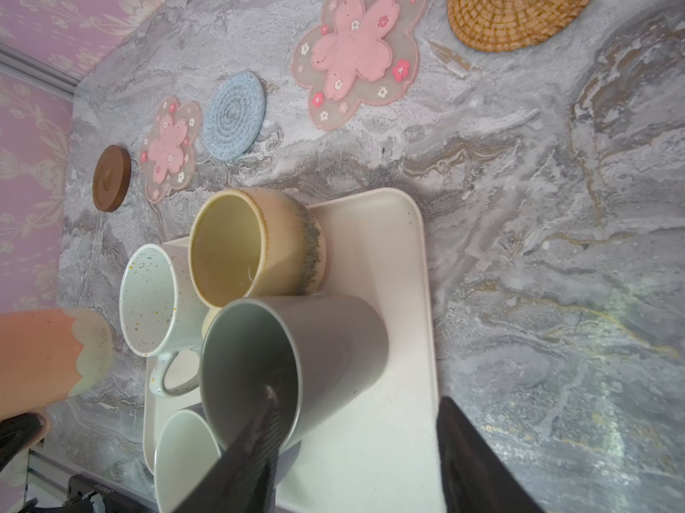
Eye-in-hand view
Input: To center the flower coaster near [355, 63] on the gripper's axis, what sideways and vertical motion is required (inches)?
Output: right: 0.1 in / up: 4.5 in
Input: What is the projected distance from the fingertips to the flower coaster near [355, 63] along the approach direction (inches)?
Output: 10.6 in
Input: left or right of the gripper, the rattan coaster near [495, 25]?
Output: right
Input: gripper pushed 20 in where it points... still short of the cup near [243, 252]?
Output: no
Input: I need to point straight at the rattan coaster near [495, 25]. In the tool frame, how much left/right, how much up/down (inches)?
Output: right: 4.3 in / up: 5.2 in
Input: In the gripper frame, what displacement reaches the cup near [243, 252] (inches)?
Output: left: 3.9 in / down: 1.3 in / forward: 6.8 in
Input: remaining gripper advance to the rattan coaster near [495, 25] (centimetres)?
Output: 20.8 cm
